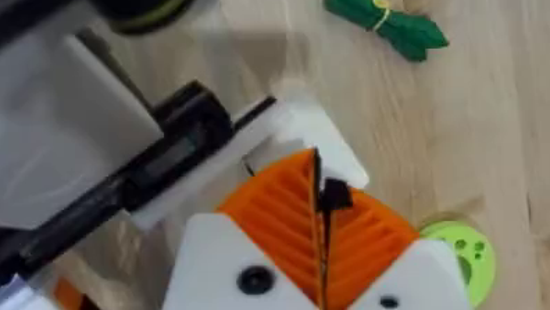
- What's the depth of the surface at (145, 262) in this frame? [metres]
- 0.396m
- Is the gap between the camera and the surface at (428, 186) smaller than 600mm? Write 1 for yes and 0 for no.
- 1
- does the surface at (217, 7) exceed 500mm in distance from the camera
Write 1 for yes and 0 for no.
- 0
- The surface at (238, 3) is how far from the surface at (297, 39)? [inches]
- 2.0in
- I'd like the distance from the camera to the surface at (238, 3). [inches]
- 14.5in
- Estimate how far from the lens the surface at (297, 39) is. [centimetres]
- 38.3cm
